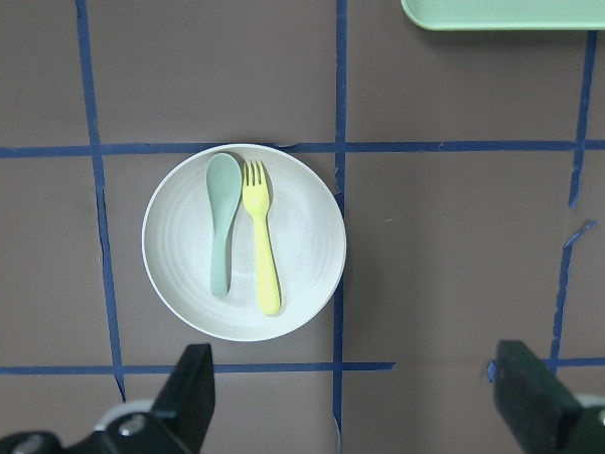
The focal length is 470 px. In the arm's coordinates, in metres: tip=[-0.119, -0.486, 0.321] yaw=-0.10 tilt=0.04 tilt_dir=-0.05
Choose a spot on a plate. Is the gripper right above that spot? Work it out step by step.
Plate: pixel (305, 218)
Going straight down, the gripper lands at: (324, 215)
Error right in the image ≈ -0.019 m
Error up in the image ≈ -0.004 m
Image right, in the arm's axes = (cos(yaw), sin(yaw)) = (cos(-0.10), sin(-0.10)) = (0.995, -0.100)
Image up, in the arm's axes = (-sin(yaw), cos(yaw)) = (0.100, 0.995)
Move = error right × image right + error up × image up = -0.019 × (0.995, -0.100) + (-0.004) × (0.100, 0.995) = (-0.019, -0.002) m
Goal = tip + move = (-0.119, -0.486) + (-0.019, -0.002) = (-0.138, -0.488) m
Distance to move = √((-0.019)² + (-0.002)²) = 0.019 m
Lined up (within 0.02 m)? 0.019 < 0.02, so yes
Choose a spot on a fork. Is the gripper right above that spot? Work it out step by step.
Fork: pixel (256, 200)
Going straight down, the gripper lands at: (324, 215)
Error right in the image ≈ -0.066 m
Error up in the image ≈ 0.017 m
Image right, in the arm's axes = (cos(yaw), sin(yaw)) = (cos(-0.10), sin(-0.10)) = (0.995, -0.100)
Image up, in the arm's axes = (-sin(yaw), cos(yaw)) = (0.100, 0.995)
Move = error right × image right + error up × image up = -0.066 × (0.995, -0.100) + 0.017 × (0.100, 0.995) = (-0.064, 0.024) m
Goal = tip + move = (-0.119, -0.486) + (-0.064, 0.024) = (-0.183, -0.462) m
Distance to move = √((-0.064)² + 0.024²) = 0.068 m
Lined up (within 0.02 m)? 0.068 ≥ 0.02, so no
